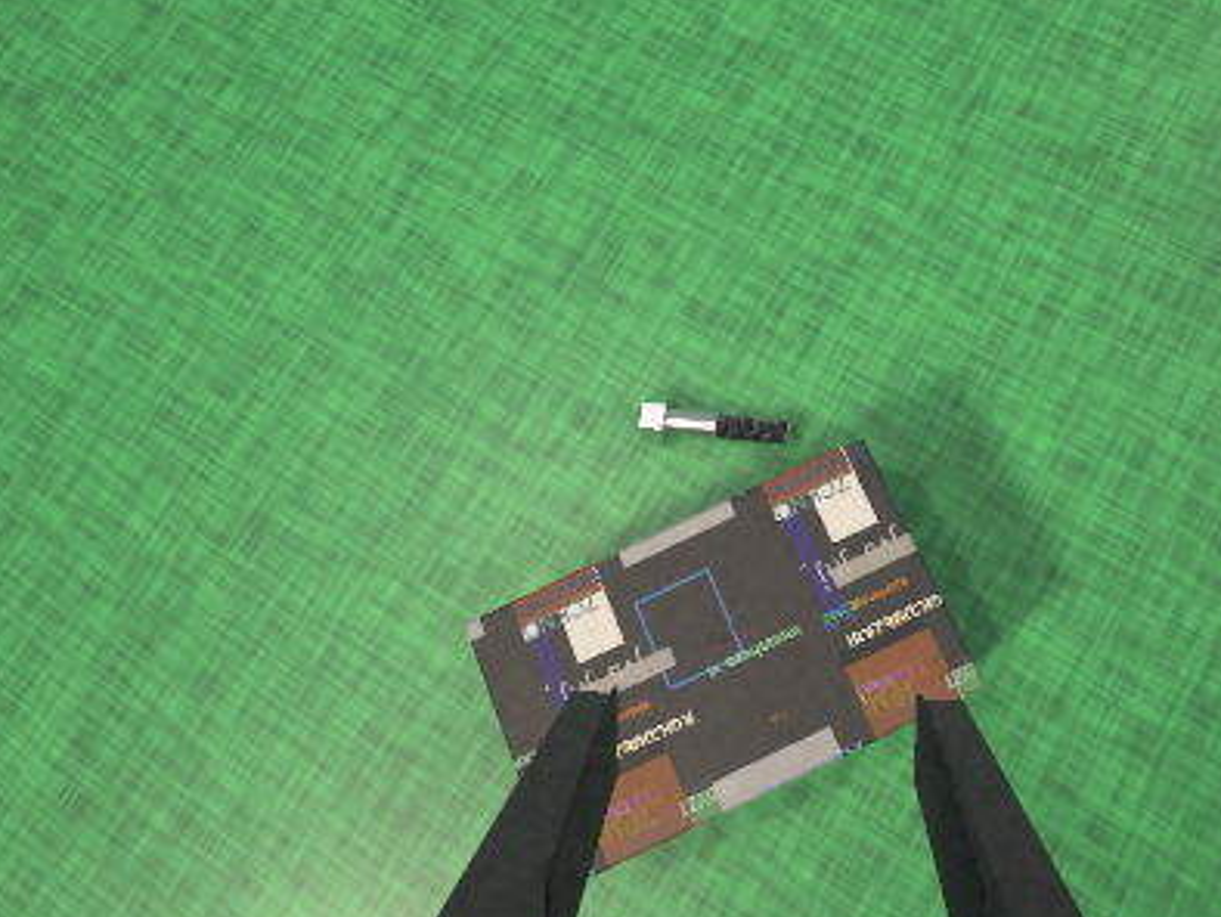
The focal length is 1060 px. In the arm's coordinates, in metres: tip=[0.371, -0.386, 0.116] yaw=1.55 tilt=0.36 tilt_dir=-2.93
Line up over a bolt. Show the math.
Bolt: at (714, 425)
Going straight down, the gripper lands at: (817, 669)
Error right in the picture ≈ -0.032 m
Error up in the picture ≈ 0.065 m
Picture right, in the arm's axes = (cos(yaw), sin(yaw)) = (cos(1.55), sin(1.55)) = (0.021, 1.000)
Picture up, in the arm's axes = (-sin(yaw), cos(yaw)) = (-1.000, 0.021)
Move = error right × picture right + error up × picture up = -0.032 × (0.021, 1.000) + 0.065 × (-1.000, 0.021) = (-0.066, -0.031) m
Goal = tip + move = (0.371, -0.386) + (-0.066, -0.031) = (0.305, -0.417) m
Distance to move = √((-0.066)² + (-0.031)²) = 0.073 m
Lined up already (within 0.02 m)? 0.073 ≥ 0.02, so no
